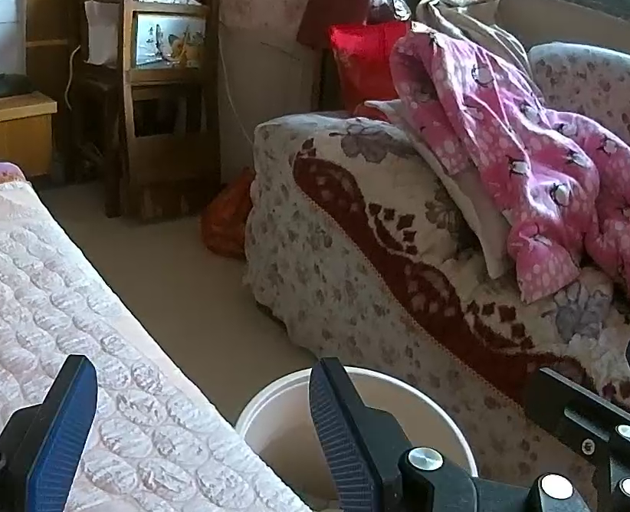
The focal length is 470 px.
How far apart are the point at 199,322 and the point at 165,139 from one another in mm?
653

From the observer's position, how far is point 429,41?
29.51 inches

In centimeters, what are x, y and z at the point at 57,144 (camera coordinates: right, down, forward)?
(-95.5, -43.2, 156.8)

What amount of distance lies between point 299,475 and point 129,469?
1.258 feet

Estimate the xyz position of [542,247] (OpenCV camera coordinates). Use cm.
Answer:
(35.6, -1.2, 67.7)

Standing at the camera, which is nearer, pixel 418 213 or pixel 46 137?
pixel 418 213

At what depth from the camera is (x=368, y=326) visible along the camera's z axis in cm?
89.1

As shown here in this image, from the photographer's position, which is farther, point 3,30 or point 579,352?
point 3,30

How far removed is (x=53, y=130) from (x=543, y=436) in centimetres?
176.8

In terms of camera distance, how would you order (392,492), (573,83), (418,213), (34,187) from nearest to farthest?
(392,492) < (418,213) < (573,83) < (34,187)

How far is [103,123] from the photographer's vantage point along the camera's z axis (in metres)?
1.429

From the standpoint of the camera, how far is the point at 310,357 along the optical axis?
110.3 centimetres

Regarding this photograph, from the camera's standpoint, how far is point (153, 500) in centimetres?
26.5

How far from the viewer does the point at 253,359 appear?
1.062 meters

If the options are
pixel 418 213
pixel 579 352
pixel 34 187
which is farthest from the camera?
pixel 34 187

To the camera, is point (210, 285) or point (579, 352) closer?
point (579, 352)

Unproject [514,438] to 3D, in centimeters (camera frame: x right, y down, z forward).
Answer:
(33.4, 28.3, 67.6)

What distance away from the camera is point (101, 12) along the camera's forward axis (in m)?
1.308

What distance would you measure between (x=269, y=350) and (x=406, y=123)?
0.597 metres

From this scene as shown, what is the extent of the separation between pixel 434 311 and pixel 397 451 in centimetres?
66.9

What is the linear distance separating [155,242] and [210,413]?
3.813 feet

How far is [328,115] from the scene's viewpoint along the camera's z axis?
42.01 inches

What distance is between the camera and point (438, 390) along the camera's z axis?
0.784 metres
